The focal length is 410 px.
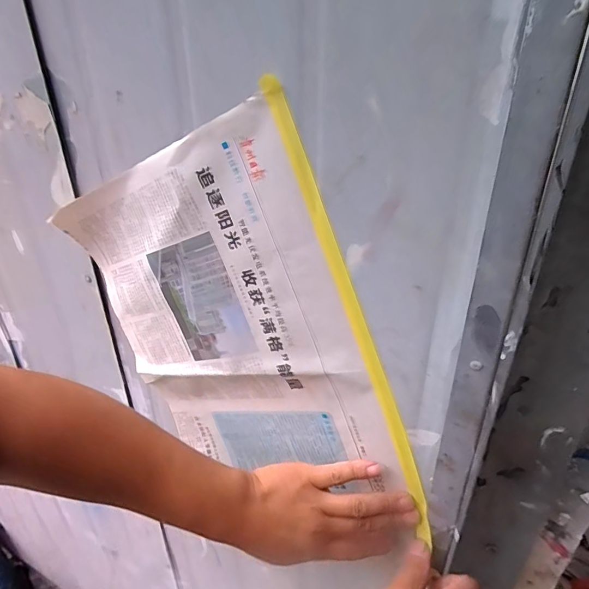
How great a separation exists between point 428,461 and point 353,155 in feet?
0.827

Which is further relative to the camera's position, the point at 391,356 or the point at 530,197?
the point at 391,356

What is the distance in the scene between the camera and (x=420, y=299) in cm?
28.6

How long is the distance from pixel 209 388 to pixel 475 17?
1.228 feet

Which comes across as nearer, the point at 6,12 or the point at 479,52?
the point at 479,52

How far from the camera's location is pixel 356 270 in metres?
0.300

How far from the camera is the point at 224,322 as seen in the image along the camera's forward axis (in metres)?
0.376

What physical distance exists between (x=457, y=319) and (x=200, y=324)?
0.230m

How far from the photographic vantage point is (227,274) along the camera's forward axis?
0.359 metres

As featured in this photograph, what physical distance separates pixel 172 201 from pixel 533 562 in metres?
0.645

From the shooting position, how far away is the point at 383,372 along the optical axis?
12.86 inches

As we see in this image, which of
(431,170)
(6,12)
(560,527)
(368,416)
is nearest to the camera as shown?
(431,170)

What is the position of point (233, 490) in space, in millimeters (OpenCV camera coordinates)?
(-52, 167, 348)

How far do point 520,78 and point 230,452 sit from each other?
16.86 inches

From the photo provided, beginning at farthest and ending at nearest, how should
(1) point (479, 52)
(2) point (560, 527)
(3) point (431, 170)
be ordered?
(2) point (560, 527) > (3) point (431, 170) > (1) point (479, 52)

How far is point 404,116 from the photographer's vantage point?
0.245 metres

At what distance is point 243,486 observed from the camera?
0.353 m

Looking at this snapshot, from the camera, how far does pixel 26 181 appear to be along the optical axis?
1.408ft

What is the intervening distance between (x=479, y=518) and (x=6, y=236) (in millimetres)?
641

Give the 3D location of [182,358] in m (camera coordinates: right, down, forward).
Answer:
(-0.116, 0.066, 0.420)

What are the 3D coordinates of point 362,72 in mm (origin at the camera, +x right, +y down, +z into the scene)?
(41, -134, 245)

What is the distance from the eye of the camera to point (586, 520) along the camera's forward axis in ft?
1.619

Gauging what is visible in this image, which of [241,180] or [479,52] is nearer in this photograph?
[479,52]
